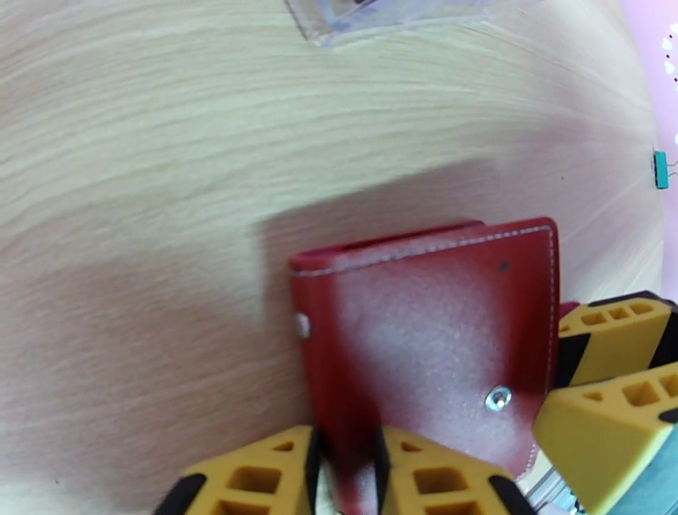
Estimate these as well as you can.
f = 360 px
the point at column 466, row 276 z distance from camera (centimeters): 8.6
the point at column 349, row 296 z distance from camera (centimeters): 7.9
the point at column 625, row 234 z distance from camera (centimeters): 22.4
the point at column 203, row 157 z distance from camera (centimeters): 7.5
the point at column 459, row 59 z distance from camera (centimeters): 11.0
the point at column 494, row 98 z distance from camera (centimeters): 12.1
